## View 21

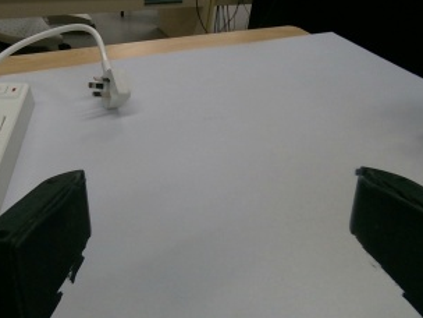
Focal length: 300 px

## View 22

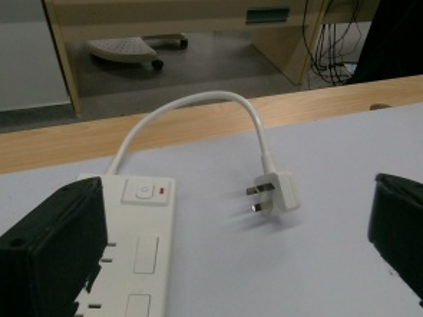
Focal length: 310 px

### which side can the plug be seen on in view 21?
left

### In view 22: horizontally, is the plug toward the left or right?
right

